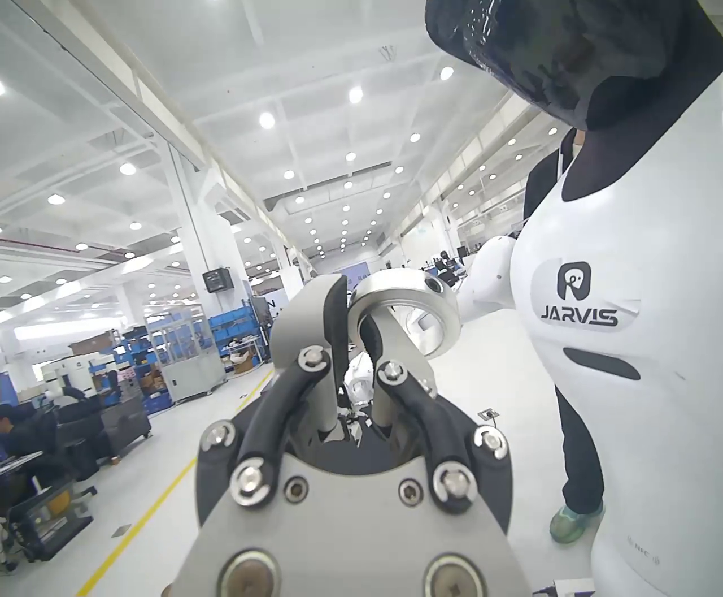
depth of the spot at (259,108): 4.63m
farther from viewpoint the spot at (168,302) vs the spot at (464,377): The spot at (168,302)
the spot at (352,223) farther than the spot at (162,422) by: 3.62m
